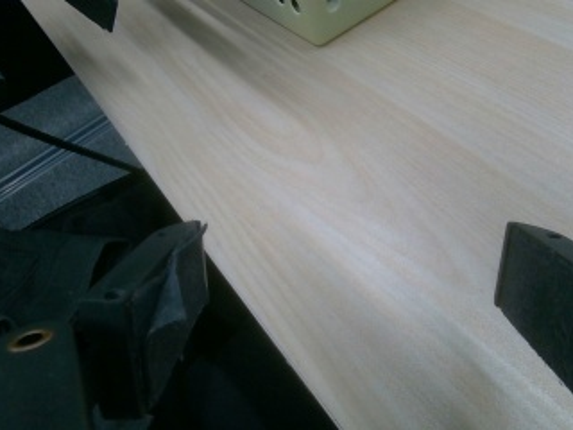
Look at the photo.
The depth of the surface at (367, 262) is 14 cm.
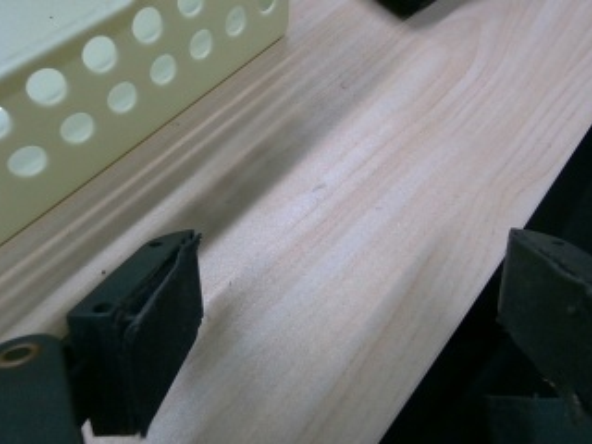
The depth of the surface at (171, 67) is 12 cm.
